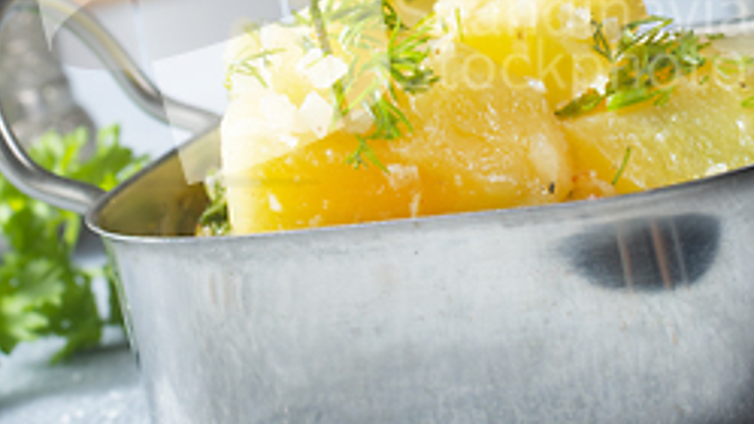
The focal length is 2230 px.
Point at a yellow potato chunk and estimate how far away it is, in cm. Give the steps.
Pixel: (419, 162)
Edge pixels: (228, 207), (558, 125)
Apparent span = √((558 − 228)² + (207 − 125)²) = 340 px
Physical span ≈ 6.0 cm
Distance = focal length × physical span ÷ apparent span = 2230 × 6.0 ÷ 340 = 39.4 cm
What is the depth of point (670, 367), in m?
0.390
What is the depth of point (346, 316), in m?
0.392
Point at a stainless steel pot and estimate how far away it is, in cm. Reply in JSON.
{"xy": [513, 286], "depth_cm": 38.8}
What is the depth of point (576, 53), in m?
0.405
